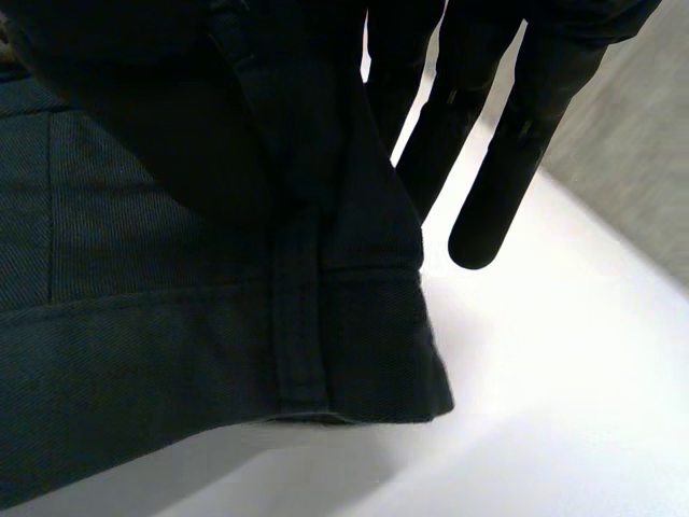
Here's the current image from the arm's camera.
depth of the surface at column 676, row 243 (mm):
460
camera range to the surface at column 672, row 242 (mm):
462
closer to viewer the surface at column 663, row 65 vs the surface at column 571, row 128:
surface at column 663, row 65
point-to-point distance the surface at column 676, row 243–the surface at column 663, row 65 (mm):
193
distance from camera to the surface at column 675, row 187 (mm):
454
